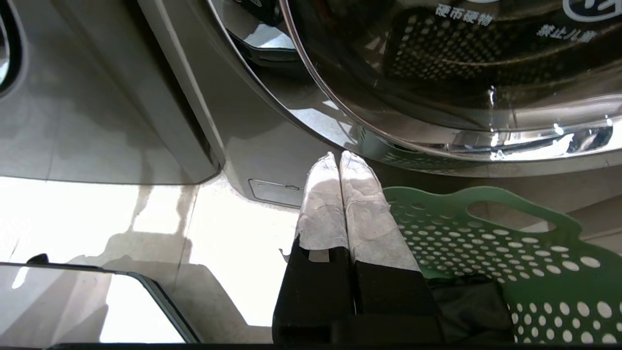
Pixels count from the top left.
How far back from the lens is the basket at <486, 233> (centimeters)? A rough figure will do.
47 centimeters
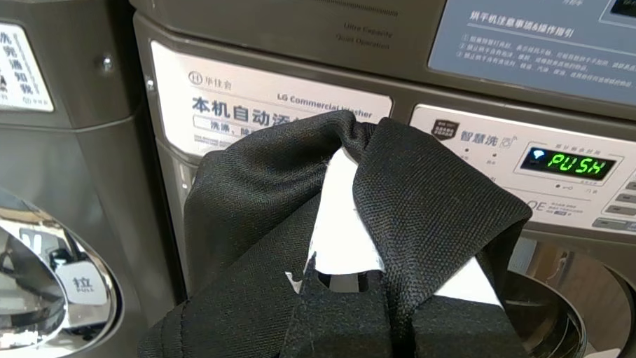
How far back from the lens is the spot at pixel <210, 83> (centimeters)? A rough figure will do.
35 centimeters
